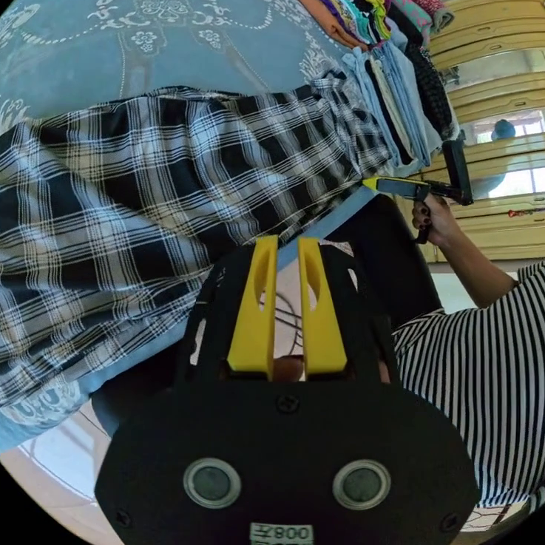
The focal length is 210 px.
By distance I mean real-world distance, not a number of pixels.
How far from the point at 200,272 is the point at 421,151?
709mm

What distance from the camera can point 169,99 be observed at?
0.196 metres

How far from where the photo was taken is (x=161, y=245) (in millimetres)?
220

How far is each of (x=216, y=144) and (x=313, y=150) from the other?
0.653ft

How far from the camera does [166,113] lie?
199mm

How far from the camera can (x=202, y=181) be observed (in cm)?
24.1

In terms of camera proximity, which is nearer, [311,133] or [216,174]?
[216,174]

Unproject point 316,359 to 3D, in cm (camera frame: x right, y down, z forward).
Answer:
(1.5, 3.0, 6.7)

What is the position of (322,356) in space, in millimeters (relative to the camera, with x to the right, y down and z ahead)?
(17, 29, 68)

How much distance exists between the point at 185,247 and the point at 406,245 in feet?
1.560

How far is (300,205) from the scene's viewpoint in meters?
0.327

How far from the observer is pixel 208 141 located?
236 millimetres

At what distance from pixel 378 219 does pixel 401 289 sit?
0.619ft

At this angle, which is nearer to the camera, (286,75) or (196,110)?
(196,110)

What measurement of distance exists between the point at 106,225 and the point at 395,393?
0.902 feet

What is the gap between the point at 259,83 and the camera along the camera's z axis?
0.938ft

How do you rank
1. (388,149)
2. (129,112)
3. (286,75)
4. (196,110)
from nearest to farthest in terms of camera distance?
(129,112) < (196,110) < (286,75) < (388,149)

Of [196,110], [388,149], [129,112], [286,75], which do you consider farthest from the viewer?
[388,149]

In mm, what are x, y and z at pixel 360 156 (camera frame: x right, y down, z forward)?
(226, -296, 451)

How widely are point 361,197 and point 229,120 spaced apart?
1.158 feet

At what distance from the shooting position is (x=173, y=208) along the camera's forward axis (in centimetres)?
22.7

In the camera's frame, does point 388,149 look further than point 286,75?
Yes

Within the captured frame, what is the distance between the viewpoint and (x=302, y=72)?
0.341m
